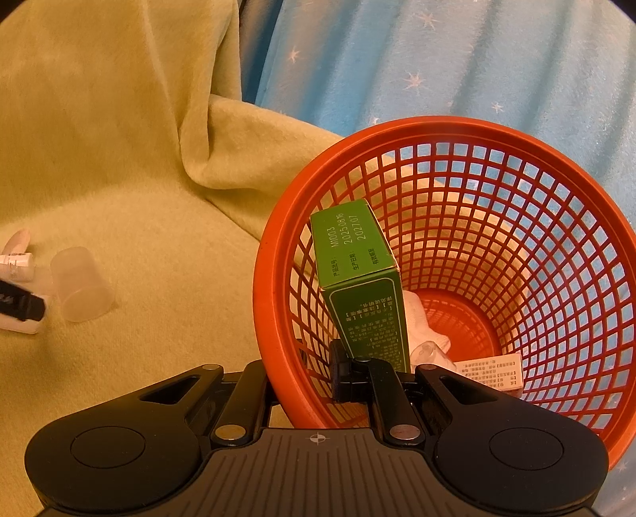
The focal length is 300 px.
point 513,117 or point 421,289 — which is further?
point 513,117

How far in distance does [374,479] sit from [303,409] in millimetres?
40

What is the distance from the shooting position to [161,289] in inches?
11.63

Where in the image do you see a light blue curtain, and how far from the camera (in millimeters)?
(457, 60), 317 millimeters

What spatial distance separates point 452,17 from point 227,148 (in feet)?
1.175

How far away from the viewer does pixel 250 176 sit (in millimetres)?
320

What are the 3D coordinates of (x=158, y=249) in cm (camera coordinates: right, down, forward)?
(-21.8, -0.7, 34.6)

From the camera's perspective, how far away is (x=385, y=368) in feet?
0.279

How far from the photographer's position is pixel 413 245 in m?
0.236

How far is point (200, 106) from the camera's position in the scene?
362 mm

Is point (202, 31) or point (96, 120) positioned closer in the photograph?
point (96, 120)

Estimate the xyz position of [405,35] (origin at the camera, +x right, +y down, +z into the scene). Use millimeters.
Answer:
(110, -300, 314)

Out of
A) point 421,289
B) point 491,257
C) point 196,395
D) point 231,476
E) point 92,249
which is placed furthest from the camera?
point 92,249

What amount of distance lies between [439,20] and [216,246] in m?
0.442

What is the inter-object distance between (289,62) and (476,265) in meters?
0.447

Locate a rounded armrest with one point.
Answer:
(247, 131)

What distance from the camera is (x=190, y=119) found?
13.81 inches

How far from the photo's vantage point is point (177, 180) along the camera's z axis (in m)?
0.395

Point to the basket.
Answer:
(497, 131)

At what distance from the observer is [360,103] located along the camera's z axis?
0.399m
